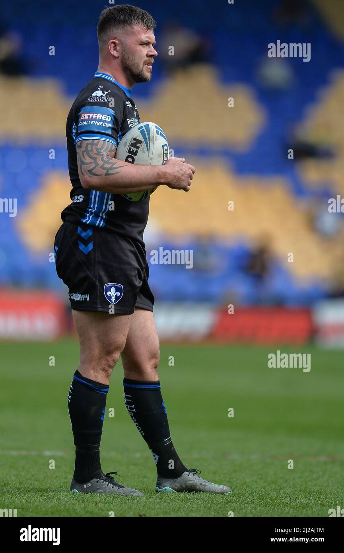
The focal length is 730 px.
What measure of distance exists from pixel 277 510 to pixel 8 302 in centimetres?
1418

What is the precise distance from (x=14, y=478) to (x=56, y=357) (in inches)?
391

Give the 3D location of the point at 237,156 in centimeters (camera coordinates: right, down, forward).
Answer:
(196, -362, 2188)

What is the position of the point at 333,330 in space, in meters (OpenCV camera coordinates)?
(3.85, 1.27, 17.30)

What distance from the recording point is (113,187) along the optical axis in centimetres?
338

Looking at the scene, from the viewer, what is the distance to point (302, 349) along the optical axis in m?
16.0

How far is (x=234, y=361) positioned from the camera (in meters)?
13.9

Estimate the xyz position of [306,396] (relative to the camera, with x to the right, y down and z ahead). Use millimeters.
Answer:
(1893, 1688, 10281)

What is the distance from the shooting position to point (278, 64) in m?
22.0

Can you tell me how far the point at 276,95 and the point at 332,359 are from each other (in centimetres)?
1036

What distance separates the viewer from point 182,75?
22.1 m

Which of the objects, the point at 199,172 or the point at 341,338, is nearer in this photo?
the point at 341,338

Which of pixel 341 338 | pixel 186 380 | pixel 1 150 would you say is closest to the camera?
pixel 186 380

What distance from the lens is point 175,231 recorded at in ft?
68.5

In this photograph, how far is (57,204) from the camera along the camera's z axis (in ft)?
67.9

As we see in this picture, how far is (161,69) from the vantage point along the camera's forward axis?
874 inches

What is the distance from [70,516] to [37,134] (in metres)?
19.1

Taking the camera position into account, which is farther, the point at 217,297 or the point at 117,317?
the point at 217,297

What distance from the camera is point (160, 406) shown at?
382 cm

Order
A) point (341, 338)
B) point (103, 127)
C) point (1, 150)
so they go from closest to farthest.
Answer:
1. point (103, 127)
2. point (341, 338)
3. point (1, 150)

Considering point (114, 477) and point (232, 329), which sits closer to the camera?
point (114, 477)

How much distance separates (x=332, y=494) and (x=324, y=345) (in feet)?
44.6

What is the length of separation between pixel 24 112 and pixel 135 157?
1865cm
